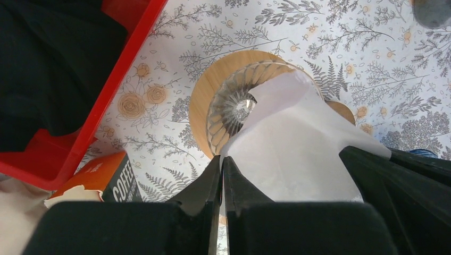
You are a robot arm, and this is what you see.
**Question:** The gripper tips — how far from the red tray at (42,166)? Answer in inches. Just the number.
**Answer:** 10.6

